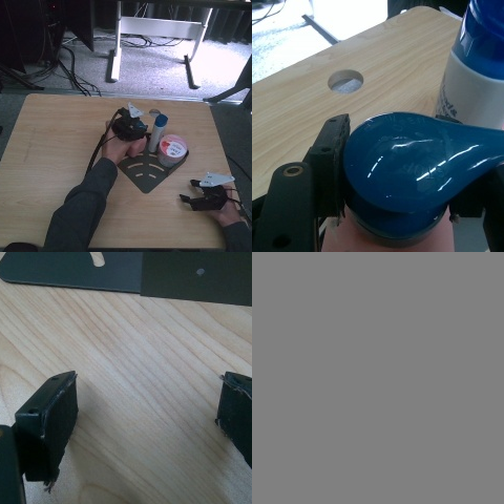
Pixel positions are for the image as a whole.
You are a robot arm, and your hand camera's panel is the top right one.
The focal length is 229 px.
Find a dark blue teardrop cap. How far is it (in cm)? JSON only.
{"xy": [421, 162], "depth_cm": 6.9}
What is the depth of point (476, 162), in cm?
7.2
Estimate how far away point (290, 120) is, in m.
0.279
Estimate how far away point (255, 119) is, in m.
0.283
